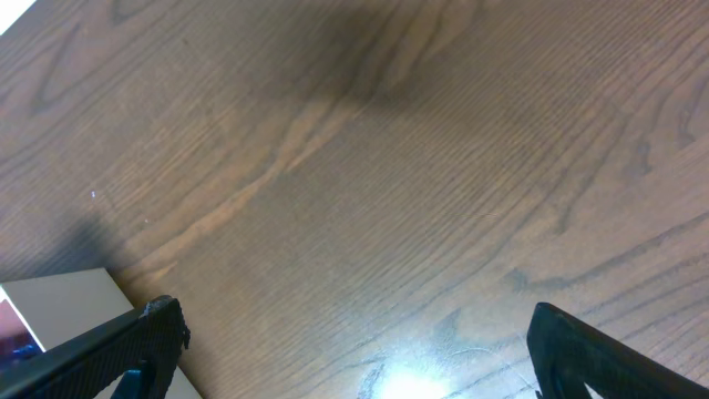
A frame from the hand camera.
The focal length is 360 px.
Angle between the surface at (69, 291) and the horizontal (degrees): 89
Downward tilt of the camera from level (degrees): 78
